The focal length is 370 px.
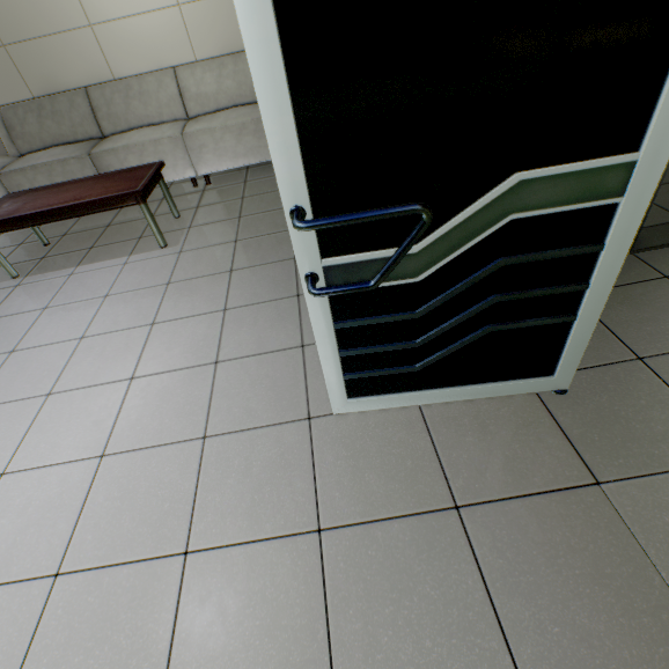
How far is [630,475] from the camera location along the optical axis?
1.34 m

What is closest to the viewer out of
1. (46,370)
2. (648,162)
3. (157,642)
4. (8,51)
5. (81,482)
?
(648,162)

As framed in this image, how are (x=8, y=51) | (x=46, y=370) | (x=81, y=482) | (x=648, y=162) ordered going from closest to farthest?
(x=648, y=162) → (x=81, y=482) → (x=46, y=370) → (x=8, y=51)

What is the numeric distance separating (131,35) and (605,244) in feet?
17.3

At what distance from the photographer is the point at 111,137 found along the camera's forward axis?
4.31 metres

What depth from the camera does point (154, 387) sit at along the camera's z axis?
2.00 meters

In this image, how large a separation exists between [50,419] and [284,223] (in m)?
2.28

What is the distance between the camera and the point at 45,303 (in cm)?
288

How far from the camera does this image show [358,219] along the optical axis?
0.97 meters

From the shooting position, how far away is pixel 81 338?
2.45 metres

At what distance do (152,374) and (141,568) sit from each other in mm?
1055

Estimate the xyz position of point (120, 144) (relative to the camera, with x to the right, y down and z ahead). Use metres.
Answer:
(-2.38, -2.10, 4.07)

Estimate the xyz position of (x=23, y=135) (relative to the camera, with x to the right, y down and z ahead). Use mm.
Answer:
(-3732, -2371, 4357)

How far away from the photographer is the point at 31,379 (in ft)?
7.22

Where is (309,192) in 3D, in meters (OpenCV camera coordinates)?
(-0.07, -0.39, 1.04)

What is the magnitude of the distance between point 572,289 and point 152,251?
10.6 ft

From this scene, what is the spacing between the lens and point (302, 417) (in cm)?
171

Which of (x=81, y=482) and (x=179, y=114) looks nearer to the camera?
(x=81, y=482)

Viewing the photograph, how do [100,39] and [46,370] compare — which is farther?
[100,39]

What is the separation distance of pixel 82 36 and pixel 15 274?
2861 mm

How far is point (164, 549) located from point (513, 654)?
3.87ft

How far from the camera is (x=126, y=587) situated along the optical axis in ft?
4.14

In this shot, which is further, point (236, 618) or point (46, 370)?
point (46, 370)
